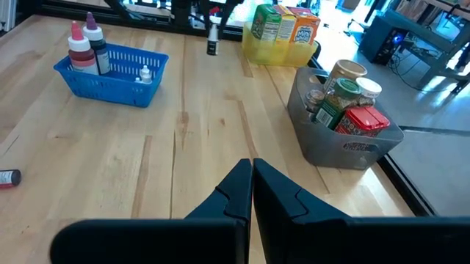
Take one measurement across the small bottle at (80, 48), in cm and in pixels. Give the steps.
Physical span: about 3.0 cm
Endpoints: (69, 51), (89, 47)
Span in the image = sqrt((89 - 69)^2 + (51 - 47)^2) = 20 px
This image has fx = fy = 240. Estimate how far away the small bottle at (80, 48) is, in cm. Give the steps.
Distance from the camera = focal length * physical span / span in the image = 240 * 3.0 / 20 = 36.0 cm
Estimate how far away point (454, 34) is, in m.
2.75
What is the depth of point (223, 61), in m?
0.60
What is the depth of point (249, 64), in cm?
62.0
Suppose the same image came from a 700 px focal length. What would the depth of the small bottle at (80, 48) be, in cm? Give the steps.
Distance from the camera = focal length * physical span / span in the image = 700 * 3.0 / 20 = 105.0 cm
